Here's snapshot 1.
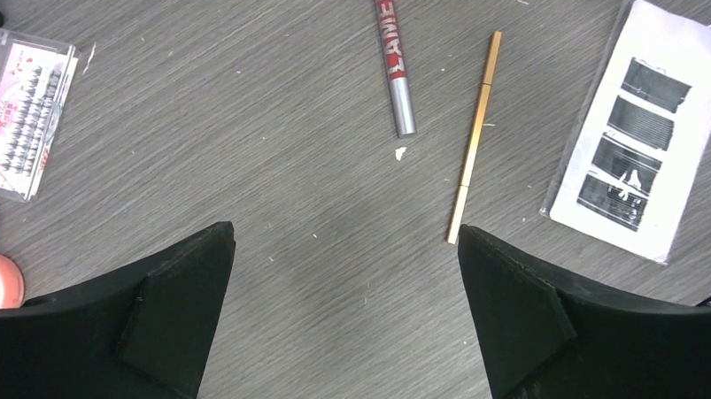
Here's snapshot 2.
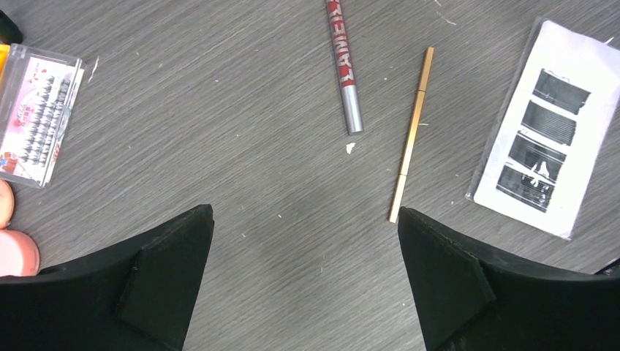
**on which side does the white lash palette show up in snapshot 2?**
left

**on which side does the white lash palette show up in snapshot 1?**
left

